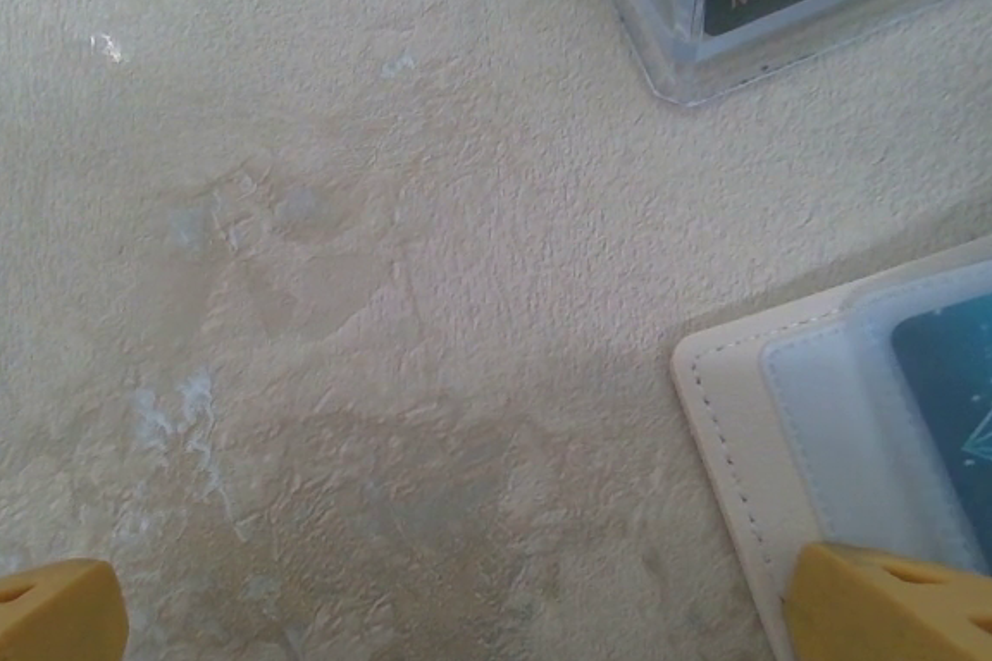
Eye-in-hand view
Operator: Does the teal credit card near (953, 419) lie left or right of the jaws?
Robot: Right!
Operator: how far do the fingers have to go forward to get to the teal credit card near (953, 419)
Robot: The teal credit card near (953, 419) is 0.5in ahead.
